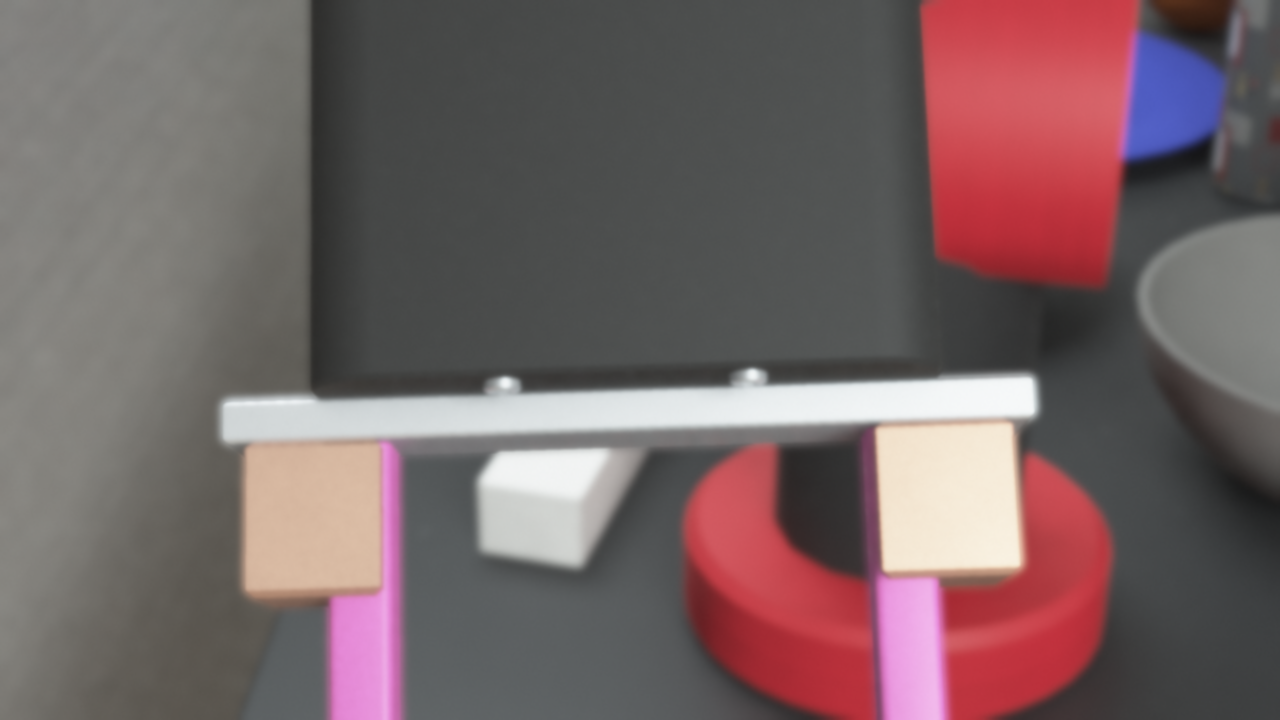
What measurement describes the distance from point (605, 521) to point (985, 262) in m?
0.209

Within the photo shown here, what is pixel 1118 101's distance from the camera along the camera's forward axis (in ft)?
1.931

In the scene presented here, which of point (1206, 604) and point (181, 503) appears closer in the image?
point (1206, 604)

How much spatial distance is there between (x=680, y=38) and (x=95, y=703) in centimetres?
73.6

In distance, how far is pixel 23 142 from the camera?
84.8 cm

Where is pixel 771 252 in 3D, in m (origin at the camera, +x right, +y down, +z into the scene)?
(0.018, -0.015, 0.296)

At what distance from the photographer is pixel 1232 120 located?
102.8cm

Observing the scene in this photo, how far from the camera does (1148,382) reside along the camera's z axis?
34.66 inches

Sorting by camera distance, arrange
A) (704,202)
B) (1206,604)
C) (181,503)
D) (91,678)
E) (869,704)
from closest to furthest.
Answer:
(704,202)
(869,704)
(1206,604)
(91,678)
(181,503)

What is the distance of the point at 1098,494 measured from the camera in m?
0.803

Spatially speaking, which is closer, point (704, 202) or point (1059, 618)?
point (704, 202)

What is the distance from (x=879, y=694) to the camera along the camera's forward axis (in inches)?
11.87

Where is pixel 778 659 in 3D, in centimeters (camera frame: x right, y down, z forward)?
(4.3, 9.4, 67.9)

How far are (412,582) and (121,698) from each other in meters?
0.314

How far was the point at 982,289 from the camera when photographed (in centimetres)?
64.0

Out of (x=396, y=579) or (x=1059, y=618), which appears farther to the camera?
(x=1059, y=618)

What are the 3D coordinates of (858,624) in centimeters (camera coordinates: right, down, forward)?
(6.7, 8.2, 66.7)

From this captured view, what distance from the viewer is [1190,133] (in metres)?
1.084

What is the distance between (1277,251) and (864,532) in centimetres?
28.5

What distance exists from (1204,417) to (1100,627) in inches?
3.65

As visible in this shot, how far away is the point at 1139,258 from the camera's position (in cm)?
98.6

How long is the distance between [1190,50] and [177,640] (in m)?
0.649

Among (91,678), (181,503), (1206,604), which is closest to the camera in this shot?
(1206,604)
